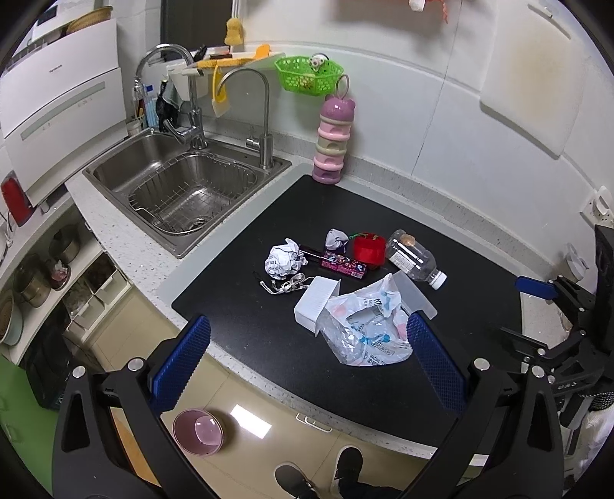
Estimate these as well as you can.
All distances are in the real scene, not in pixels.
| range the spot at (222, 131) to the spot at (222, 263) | 57.8 centimeters |
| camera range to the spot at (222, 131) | 73.1 centimeters |
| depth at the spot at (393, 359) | 26.9 centimeters |
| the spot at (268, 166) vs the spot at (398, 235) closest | The spot at (398, 235) |
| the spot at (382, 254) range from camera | 39.0 centimeters |
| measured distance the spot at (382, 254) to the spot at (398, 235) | 5.2 centimeters |
